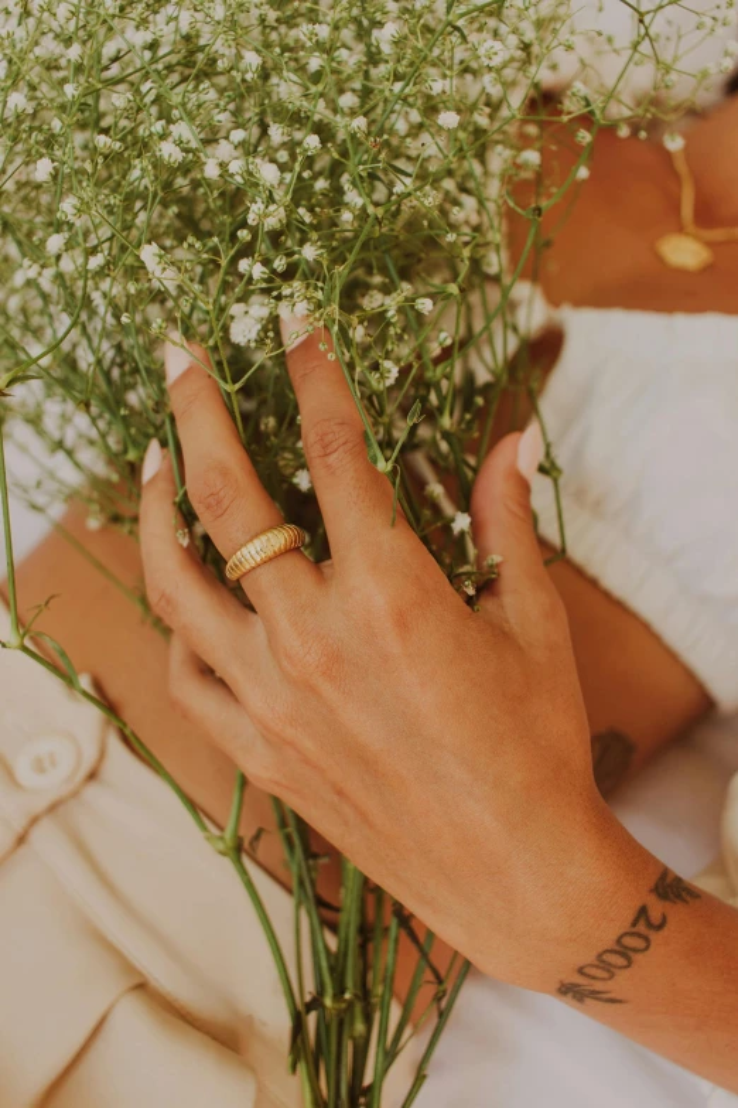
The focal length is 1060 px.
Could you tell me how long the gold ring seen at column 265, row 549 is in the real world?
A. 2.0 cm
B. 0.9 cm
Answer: A. 2.0 cm
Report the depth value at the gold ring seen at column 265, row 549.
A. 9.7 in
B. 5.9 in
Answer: A. 9.7 in
